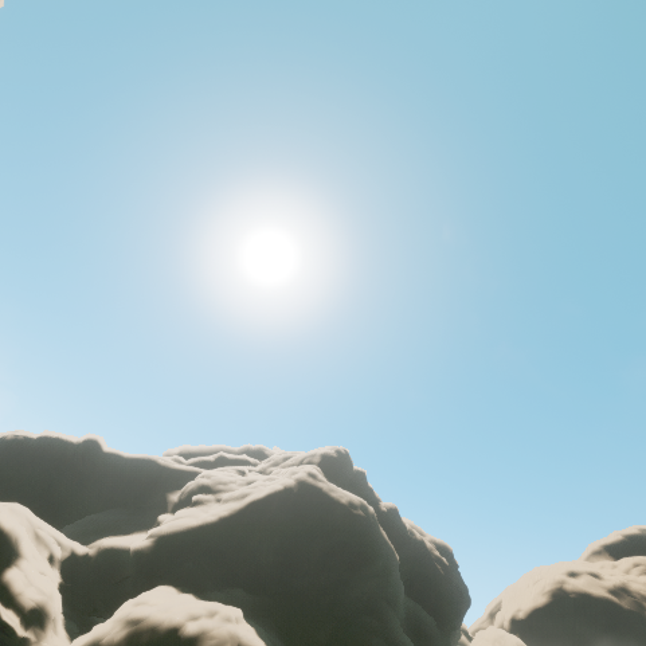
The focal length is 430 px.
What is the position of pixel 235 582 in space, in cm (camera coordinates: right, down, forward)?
(-675, 2027, 3292)

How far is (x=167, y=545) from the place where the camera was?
3190 cm

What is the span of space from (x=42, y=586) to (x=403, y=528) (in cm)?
4738

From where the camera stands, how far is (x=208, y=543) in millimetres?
33830

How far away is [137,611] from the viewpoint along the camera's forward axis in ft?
74.8

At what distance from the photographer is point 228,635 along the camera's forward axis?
867 inches

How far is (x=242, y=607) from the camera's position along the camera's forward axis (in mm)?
28988

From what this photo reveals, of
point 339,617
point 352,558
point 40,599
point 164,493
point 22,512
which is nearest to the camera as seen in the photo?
point 40,599

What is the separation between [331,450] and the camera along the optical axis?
188 ft

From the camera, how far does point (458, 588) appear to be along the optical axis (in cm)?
5689

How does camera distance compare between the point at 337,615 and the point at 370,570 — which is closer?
the point at 337,615

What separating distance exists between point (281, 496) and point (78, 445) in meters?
25.1

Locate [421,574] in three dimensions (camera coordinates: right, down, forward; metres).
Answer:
(13.05, 33.14, 54.69)

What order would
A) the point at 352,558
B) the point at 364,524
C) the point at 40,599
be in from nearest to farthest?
1. the point at 40,599
2. the point at 352,558
3. the point at 364,524

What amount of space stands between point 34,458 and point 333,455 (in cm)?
3365

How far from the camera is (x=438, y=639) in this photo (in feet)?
152

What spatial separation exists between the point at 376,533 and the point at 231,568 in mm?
14319

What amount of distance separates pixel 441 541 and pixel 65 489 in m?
52.3

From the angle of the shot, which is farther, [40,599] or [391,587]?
[391,587]

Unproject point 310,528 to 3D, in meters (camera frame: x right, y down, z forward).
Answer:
(-0.99, 18.33, 37.52)

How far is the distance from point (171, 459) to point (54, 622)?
87.9ft

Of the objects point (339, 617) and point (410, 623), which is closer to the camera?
point (339, 617)

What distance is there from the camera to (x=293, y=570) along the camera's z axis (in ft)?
113
